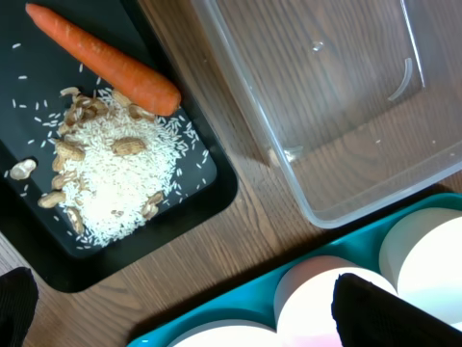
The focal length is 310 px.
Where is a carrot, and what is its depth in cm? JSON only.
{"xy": [132, 77], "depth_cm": 23.5}
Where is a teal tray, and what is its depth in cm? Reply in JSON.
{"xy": [245, 304], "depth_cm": 33.5}
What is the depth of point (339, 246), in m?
0.322
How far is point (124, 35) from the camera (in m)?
0.250
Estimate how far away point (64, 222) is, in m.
0.292
